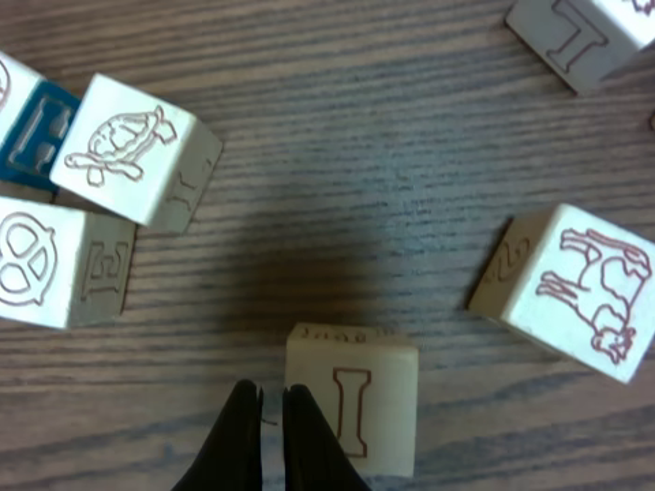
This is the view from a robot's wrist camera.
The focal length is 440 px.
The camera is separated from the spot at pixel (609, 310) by 10.2 centimetres.
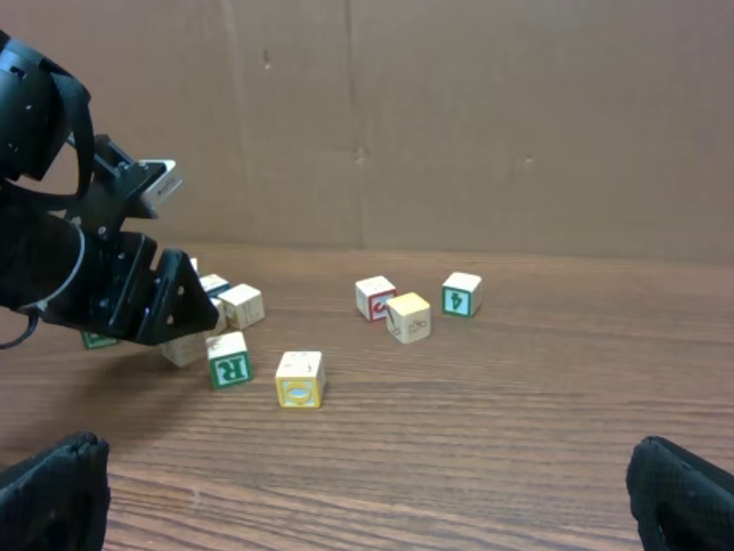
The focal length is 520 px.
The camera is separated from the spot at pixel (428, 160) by 58.5 centimetres.
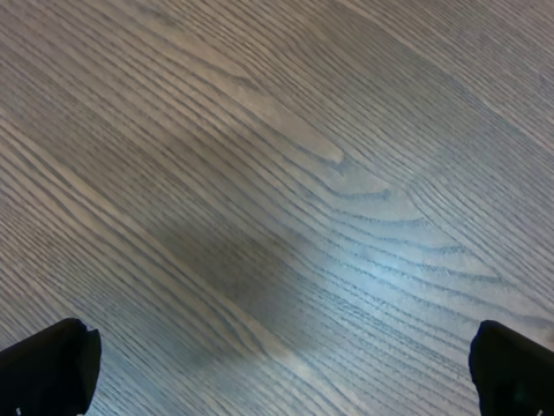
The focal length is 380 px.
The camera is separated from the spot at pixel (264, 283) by 24.4 centimetres.
